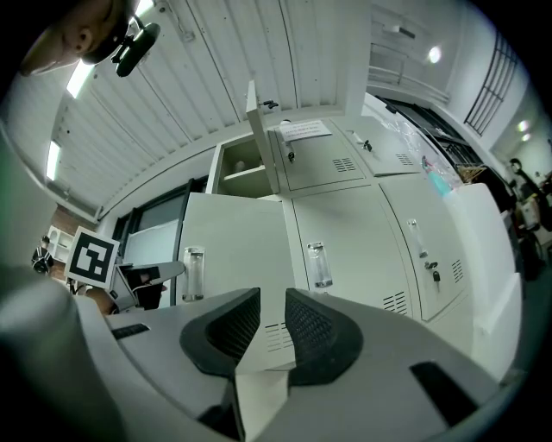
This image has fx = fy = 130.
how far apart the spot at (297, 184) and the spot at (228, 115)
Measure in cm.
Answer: 155.7 cm
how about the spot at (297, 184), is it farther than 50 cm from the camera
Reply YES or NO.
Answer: NO
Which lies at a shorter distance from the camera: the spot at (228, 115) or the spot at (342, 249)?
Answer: The spot at (342, 249)
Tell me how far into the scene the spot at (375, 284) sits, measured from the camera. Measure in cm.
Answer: 24.5 cm
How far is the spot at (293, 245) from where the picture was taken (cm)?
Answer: 32.7 cm
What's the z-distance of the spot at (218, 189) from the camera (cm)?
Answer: 52.3 cm
